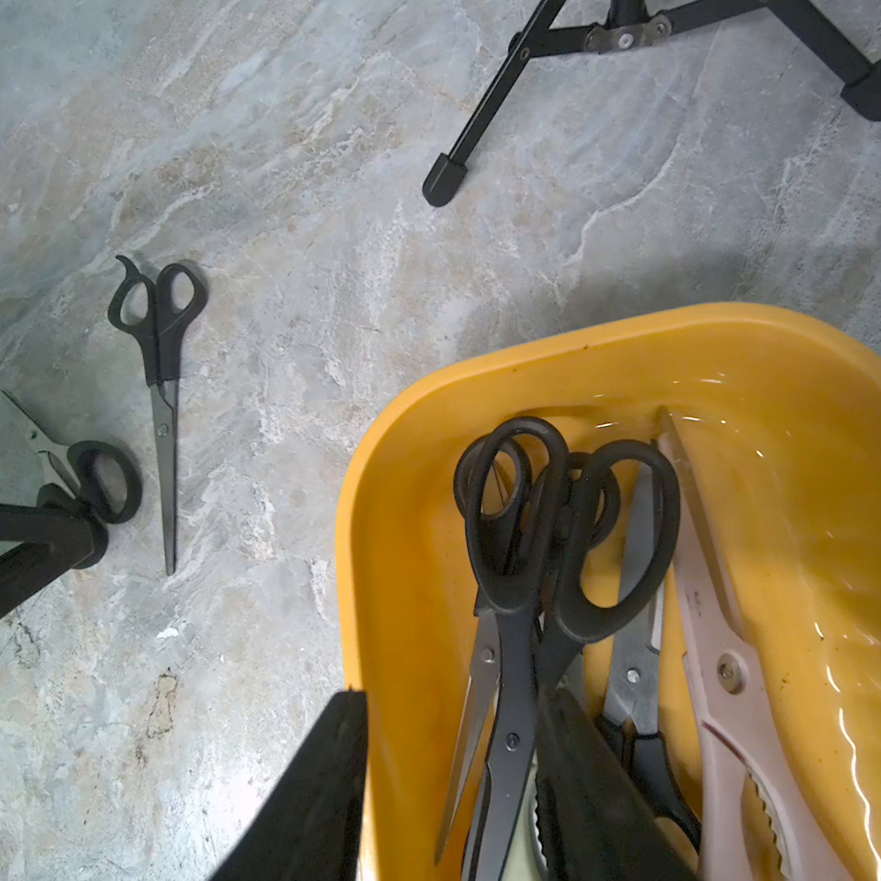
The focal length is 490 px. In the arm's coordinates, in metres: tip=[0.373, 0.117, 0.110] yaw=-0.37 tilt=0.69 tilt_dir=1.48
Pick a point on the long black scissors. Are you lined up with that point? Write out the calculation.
Long black scissors: at (529, 585)
Spot straight below the gripper: (493, 642)
Offset right in the image ≈ 0.013 m
Offset up in the image ≈ 0.018 m
Image right, in the arm's axes = (cos(yaw), sin(yaw)) = (cos(-0.37), sin(-0.37)) = (0.932, -0.362)
Image up, in the arm's axes = (-sin(yaw), cos(yaw)) = (0.362, 0.932)
Move = offset right × image right + offset up × image up = 0.013 × (0.932, -0.362) + 0.018 × (0.362, 0.932) = (0.019, 0.012) m
New position = tip + move = (0.373, 0.117) + (0.019, 0.012) = (0.392, 0.129) m
Distance to move = √(0.019² + 0.012²) = 0.022 m
Lined up (within 0.02 m)? 0.022 ≥ 0.02, so no
